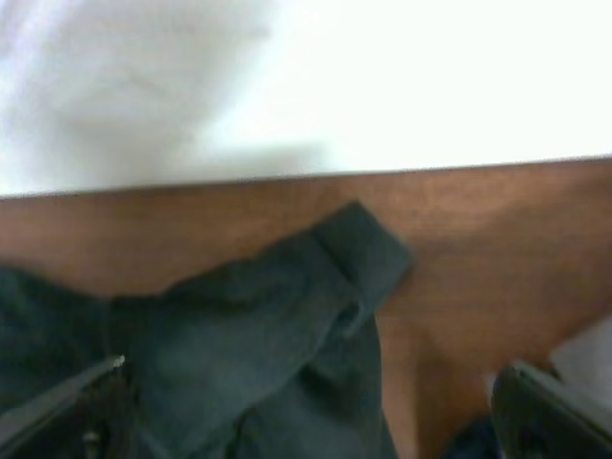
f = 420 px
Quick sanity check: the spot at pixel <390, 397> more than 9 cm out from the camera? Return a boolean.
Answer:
true
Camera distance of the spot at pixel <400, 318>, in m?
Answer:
0.214 m
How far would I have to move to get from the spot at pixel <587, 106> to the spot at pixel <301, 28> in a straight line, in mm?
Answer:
129 mm
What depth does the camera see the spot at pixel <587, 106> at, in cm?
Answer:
17.4 cm
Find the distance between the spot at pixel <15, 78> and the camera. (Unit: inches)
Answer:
6.5 in
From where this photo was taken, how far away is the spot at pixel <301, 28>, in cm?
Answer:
13.7 cm
